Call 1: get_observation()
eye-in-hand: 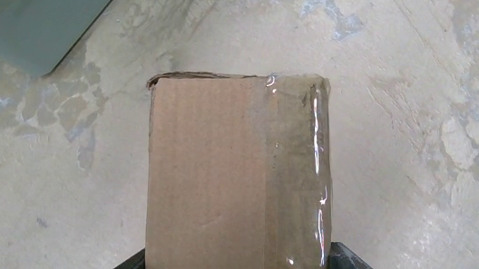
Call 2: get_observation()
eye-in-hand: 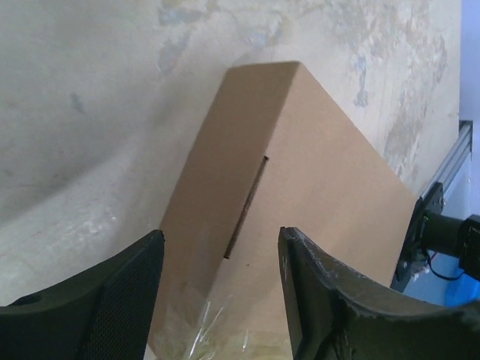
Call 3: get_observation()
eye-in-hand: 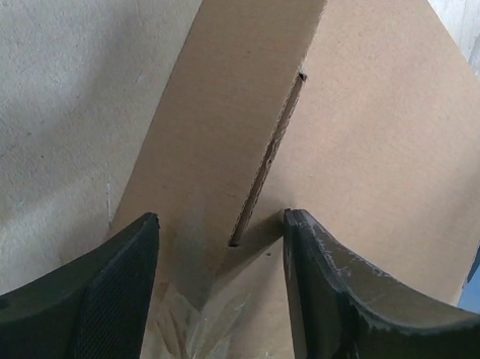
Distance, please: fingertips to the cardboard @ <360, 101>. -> 2.6in
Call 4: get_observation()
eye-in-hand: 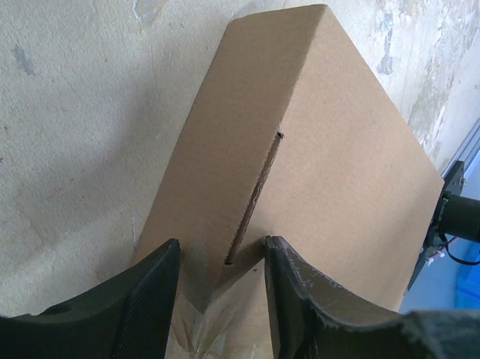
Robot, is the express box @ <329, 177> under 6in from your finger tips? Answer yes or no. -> Yes
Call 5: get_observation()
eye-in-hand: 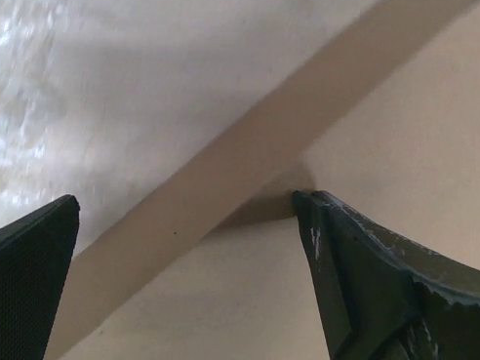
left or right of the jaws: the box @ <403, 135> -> Right
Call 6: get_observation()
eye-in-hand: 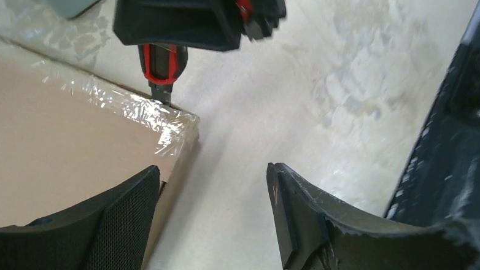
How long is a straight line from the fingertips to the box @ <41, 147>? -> 6.5in
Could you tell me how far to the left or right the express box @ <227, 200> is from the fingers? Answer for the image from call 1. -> 0.2in left
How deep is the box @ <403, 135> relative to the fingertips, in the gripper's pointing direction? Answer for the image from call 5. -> 0.7in
